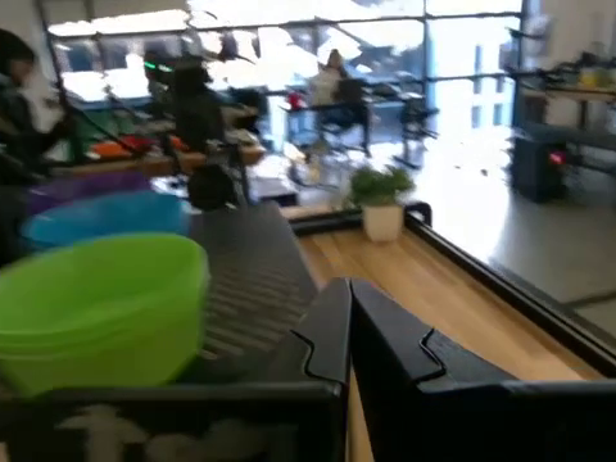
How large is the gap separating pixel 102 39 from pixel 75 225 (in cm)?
400.2

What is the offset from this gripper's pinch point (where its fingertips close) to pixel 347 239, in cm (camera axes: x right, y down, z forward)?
(6.1, -0.2, 68.9)

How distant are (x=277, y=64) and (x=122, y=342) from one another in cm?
448.3

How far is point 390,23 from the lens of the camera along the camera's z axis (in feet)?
14.16

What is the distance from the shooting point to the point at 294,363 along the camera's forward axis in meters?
0.06

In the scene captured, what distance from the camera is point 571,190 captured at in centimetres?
336.0

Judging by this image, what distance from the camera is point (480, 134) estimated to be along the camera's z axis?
4.59 m

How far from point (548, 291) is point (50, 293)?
7.765ft

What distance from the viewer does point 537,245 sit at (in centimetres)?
267.5

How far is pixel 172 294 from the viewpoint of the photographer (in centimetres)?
20.8

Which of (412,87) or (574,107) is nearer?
(574,107)

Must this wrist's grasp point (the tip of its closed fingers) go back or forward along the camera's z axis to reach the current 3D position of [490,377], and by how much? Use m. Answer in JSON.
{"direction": "back", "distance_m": 0.051}

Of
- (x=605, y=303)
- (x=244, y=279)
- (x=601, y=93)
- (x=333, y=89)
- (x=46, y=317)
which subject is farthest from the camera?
(x=333, y=89)

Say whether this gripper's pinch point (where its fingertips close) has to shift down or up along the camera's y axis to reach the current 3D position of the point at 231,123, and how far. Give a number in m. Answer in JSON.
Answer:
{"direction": "up", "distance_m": 0.177}

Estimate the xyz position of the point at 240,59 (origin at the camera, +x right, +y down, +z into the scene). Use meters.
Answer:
(-0.681, -1.737, 4.254)

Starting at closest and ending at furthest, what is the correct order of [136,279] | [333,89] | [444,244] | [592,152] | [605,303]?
1. [136,279]
2. [444,244]
3. [605,303]
4. [592,152]
5. [333,89]

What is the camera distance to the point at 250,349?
253mm

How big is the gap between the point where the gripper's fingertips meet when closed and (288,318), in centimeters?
17.9

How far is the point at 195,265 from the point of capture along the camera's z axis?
0.805 ft

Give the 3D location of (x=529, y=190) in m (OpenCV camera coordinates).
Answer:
(1.833, -0.335, 3.408)

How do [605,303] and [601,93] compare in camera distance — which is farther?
[601,93]

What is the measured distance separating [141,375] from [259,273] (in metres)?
0.15

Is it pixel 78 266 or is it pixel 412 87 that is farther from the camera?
pixel 412 87

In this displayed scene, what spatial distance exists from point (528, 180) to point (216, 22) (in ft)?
10.68

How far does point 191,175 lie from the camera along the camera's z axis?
2.395ft

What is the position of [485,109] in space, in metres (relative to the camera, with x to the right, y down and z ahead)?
(1.954, -1.333, 4.536)

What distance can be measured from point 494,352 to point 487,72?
4.68 metres
